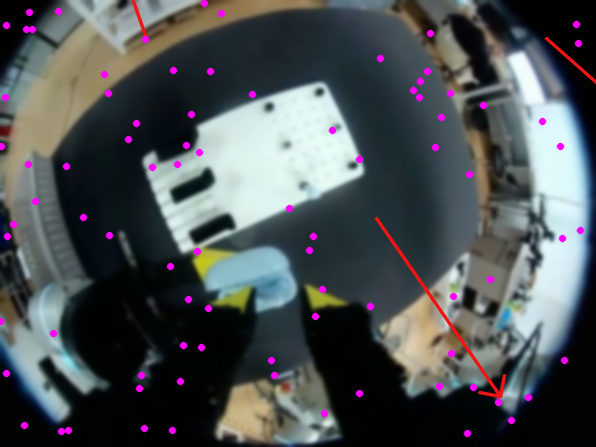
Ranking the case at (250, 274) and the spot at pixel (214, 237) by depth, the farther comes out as the spot at pixel (214, 237).
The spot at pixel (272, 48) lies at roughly 23 cm from the camera.
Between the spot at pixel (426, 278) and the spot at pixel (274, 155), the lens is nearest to the spot at pixel (274, 155).
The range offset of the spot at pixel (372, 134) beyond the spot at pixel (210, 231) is 4 cm.
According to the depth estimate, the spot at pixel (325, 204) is 28 cm from the camera.
